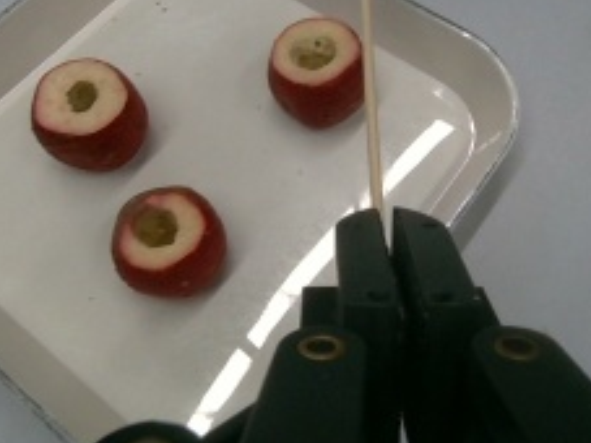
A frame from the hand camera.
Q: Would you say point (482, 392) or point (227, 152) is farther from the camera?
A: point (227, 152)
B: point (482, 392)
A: A
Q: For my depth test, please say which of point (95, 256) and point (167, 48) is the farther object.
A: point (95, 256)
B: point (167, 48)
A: B
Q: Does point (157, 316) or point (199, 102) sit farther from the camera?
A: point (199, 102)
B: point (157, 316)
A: A
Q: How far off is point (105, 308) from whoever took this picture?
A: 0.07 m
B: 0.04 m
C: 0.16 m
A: C
